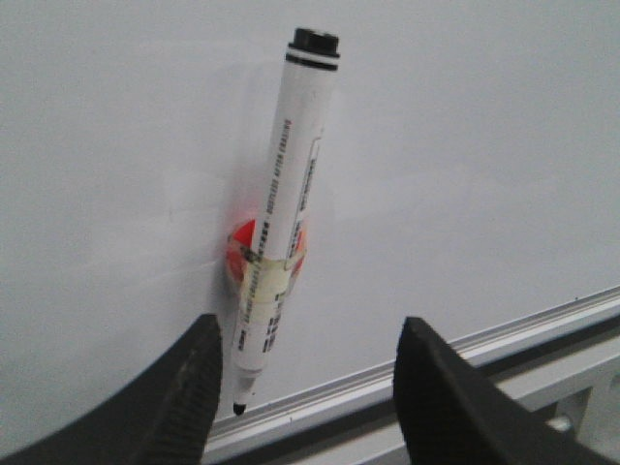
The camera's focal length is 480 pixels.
**Question:** how far away is point (497, 207) from the pen at (285, 199)
If it isn't there, say 'None'.
**Answer:** I get 0.120 m.

**Question:** Which one's further back, point (325, 433) or point (139, 147)?
**Answer:** Point (325, 433).

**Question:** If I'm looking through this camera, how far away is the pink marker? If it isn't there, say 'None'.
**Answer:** None

